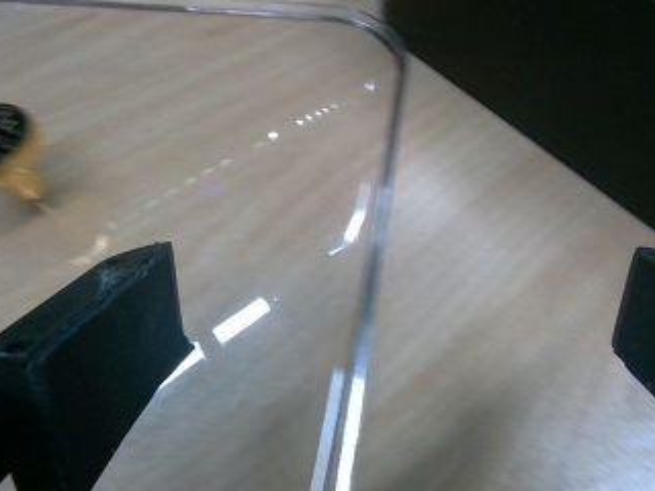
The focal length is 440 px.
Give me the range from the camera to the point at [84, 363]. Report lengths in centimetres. That's 6.0 centimetres.
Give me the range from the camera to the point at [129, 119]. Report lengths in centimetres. That's 18.8 centimetres.
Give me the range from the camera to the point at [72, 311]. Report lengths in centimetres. That's 6.1 centimetres.
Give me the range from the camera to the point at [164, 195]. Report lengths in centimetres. That's 16.6 centimetres.
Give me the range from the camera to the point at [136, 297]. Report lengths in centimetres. That's 7.1 centimetres.
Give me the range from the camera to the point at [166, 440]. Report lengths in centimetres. That's 12.3 centimetres.
